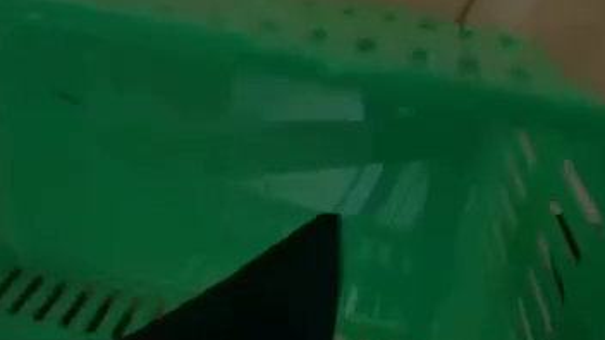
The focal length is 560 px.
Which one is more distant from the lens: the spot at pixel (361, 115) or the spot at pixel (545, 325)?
spot at pixel (361, 115)
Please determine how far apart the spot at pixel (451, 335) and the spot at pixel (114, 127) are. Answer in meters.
0.10
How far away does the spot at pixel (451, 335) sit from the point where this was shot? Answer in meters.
0.15
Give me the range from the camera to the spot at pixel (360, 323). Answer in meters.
0.16
